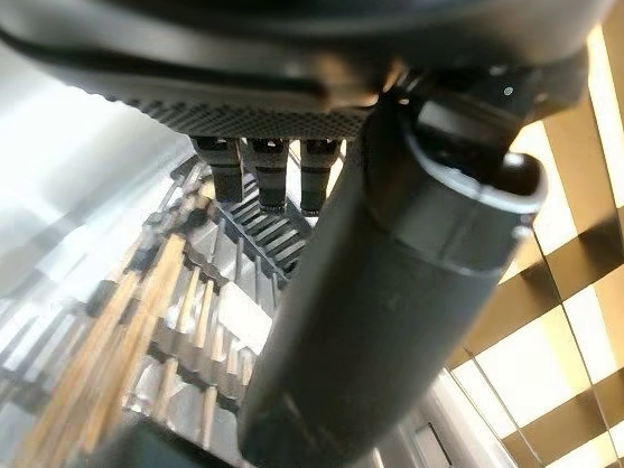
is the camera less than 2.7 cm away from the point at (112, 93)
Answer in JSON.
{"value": false}

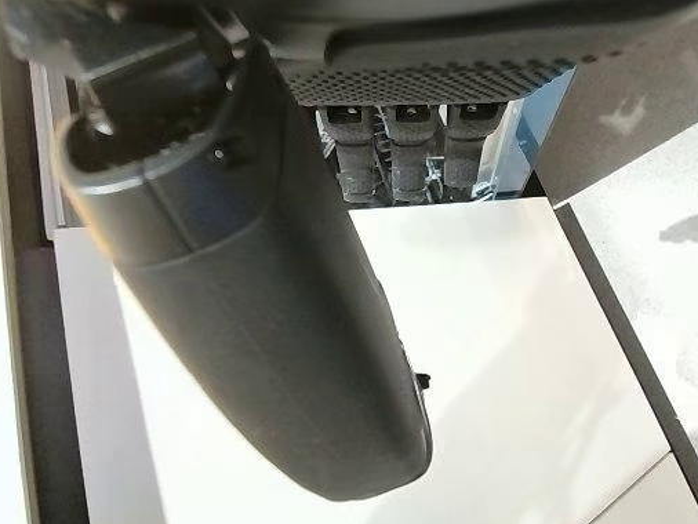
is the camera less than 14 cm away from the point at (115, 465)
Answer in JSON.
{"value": false}

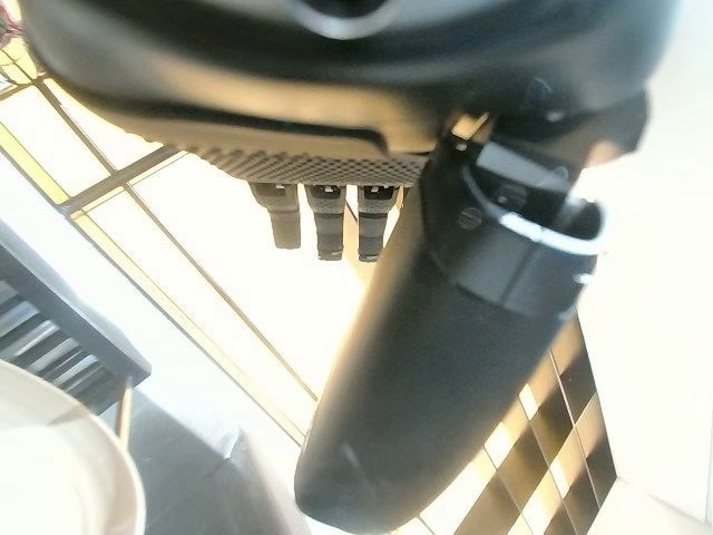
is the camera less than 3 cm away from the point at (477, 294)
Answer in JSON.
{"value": false}

